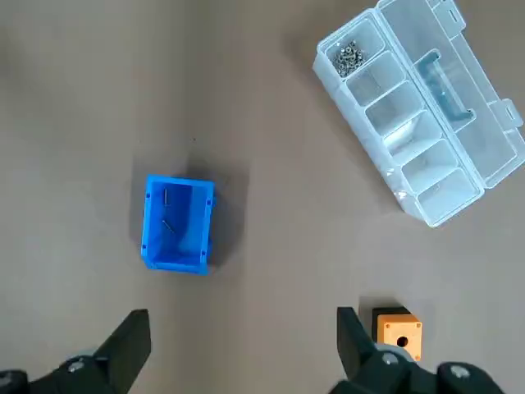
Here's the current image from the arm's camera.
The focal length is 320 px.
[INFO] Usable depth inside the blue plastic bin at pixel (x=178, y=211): 76 mm
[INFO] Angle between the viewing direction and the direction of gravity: 6 deg
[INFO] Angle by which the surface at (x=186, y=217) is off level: 0 deg
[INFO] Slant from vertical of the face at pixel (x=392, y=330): 89 deg
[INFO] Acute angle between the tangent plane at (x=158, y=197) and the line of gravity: 6 deg
